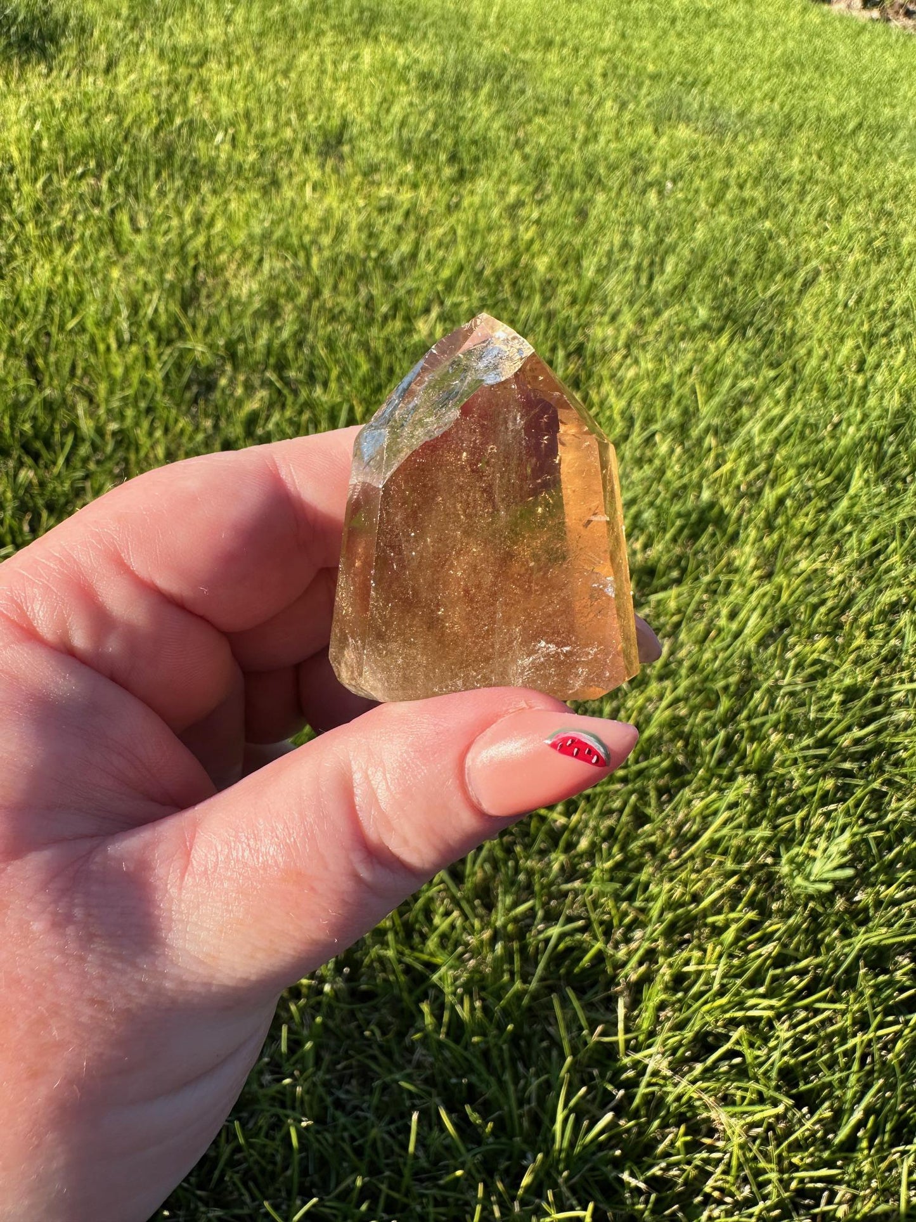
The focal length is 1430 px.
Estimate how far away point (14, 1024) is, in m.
0.149
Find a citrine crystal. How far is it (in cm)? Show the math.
Pixel: (482, 534)
Opposite edges: (482, 314), (482, 685)
Size in the image = 685 - 314 = 371 px
Actual size ≈ 4.6 cm
Depth = focal length · actual size / size in the image = 1430 · 4.6 / 371 = 17.7 cm
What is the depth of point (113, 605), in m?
0.194
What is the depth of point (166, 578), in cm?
20.1
